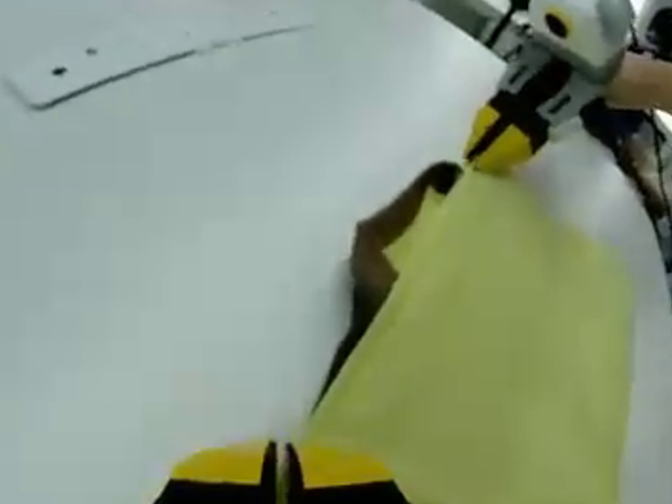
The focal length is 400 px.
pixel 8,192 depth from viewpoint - 13.7 cm
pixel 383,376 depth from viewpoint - 14.7 cm
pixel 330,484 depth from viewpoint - 8.2 cm
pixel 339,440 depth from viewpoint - 12.7 cm
